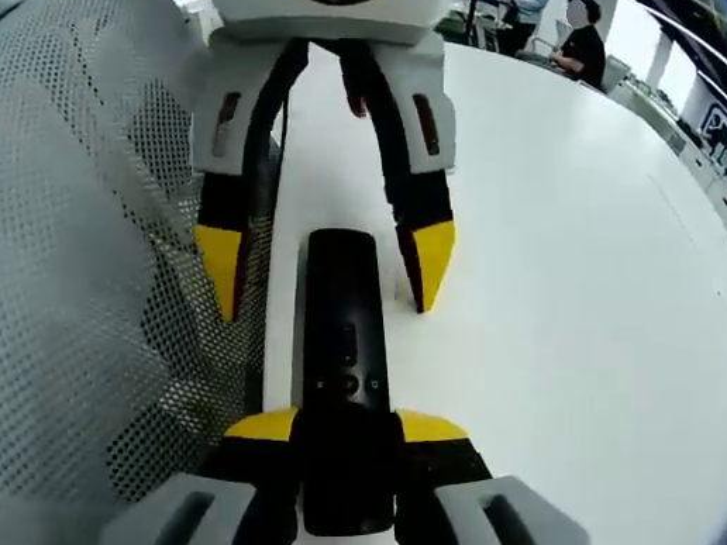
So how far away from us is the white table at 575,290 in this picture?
17.6 cm
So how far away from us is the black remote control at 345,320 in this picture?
13.5 cm
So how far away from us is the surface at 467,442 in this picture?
7.9 cm
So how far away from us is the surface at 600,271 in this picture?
18.8 cm
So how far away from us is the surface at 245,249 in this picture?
12.6 cm
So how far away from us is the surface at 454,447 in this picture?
7.8 cm
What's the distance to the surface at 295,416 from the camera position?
10.0 cm
